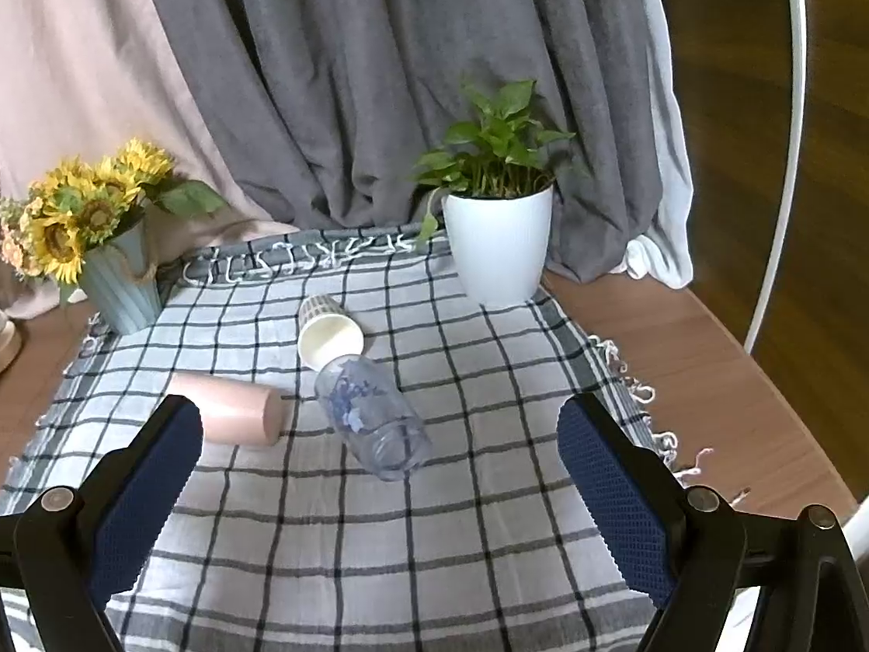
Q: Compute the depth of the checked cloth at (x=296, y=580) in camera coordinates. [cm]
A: About 31.6 cm.
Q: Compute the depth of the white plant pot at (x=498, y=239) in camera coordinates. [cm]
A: About 54.6 cm.
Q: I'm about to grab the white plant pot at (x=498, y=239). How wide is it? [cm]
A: Approximately 12.1 cm.
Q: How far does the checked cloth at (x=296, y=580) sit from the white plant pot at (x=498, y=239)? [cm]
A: approx 41.6 cm
